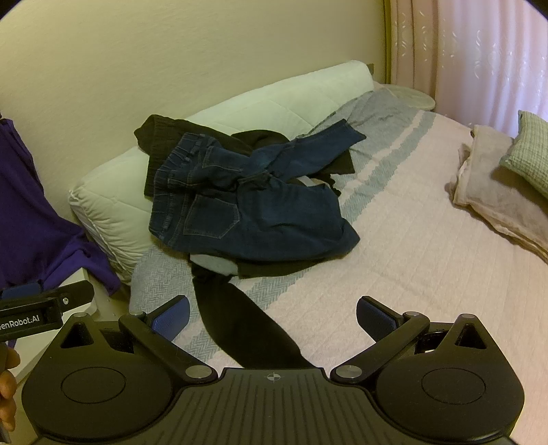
- Find the depth of the spot at pixel <245, 129>. Report lengths in inches. Just the number.
= 25.7
- What's the distance to the spot at pixel <362, 226> from the camera position in inches? Just the number.
= 21.3
- At what distance from the camera does the spot at pixel <177, 434> appear in inches? Just the number.
= 1.4
